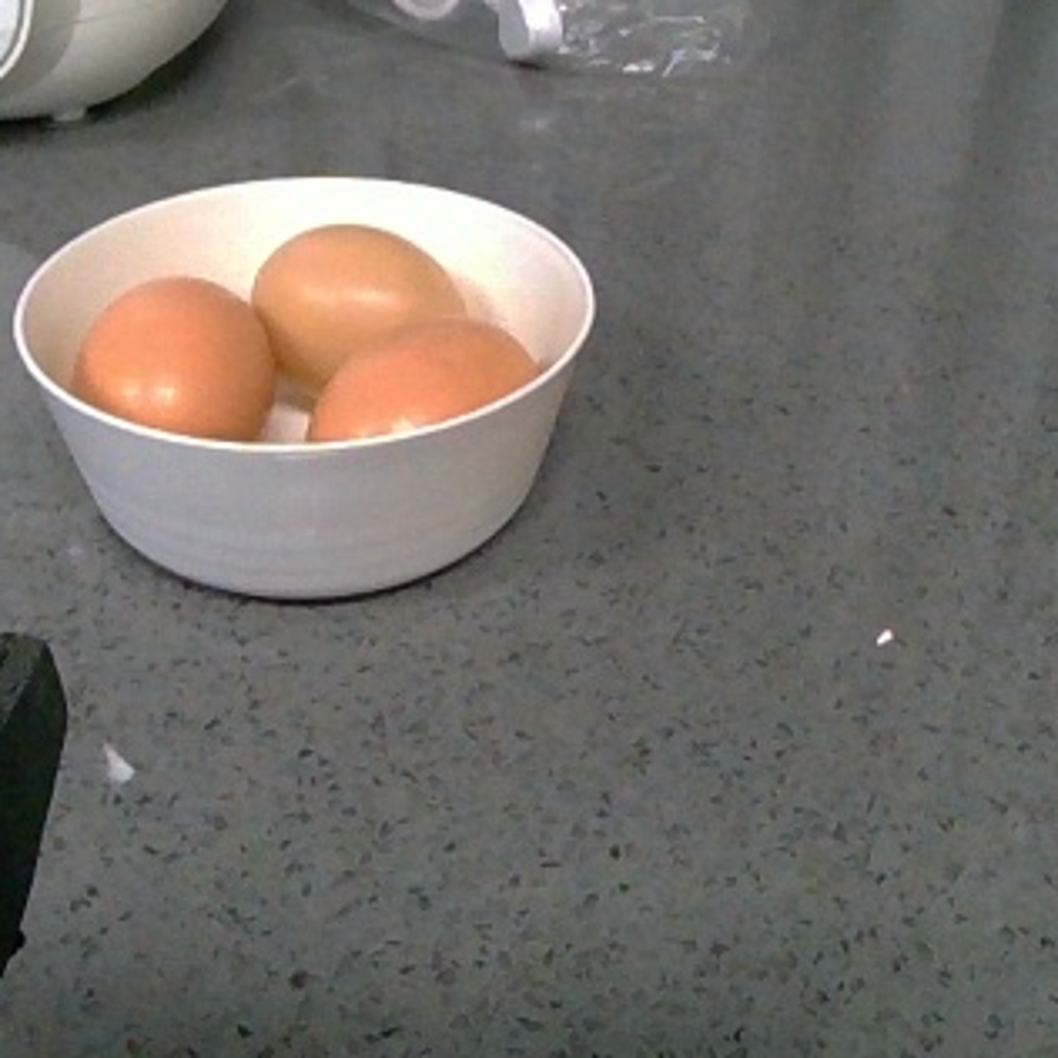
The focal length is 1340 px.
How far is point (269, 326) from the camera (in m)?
0.300
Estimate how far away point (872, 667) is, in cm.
25.3
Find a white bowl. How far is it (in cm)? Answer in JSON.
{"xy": [292, 520], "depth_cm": 24.2}
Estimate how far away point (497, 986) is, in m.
0.194
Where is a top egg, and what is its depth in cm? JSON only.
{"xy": [346, 286], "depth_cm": 29.5}
